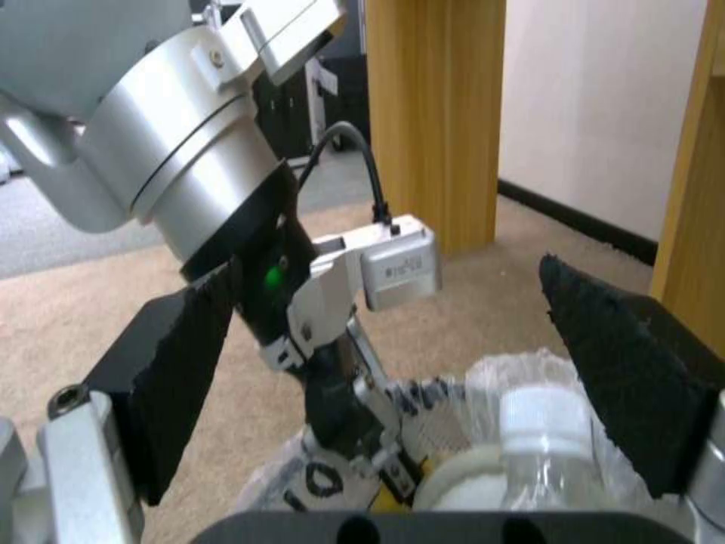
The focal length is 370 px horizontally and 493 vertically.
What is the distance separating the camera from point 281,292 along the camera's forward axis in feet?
0.527

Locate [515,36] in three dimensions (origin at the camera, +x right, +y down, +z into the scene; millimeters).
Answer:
(517, -606, 1253)

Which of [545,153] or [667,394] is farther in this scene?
[545,153]

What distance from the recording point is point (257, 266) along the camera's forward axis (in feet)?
0.516

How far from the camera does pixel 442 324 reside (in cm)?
81.8

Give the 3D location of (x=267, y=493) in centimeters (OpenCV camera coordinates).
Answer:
(-4.8, 8.2, 17.8)

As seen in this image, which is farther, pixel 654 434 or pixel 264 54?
pixel 264 54

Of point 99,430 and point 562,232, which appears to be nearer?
point 99,430

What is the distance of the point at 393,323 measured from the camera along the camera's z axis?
0.846 meters

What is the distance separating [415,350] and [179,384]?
2.301 feet

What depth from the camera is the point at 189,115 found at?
14.2 cm

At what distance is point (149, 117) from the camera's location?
0.138m

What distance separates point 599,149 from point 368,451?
3.673ft

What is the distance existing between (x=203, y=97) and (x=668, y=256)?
0.449m

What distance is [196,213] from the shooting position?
147 millimetres

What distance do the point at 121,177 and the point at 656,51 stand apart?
1.104 m

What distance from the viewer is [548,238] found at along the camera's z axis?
42.48 inches

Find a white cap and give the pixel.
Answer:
[544, 446]
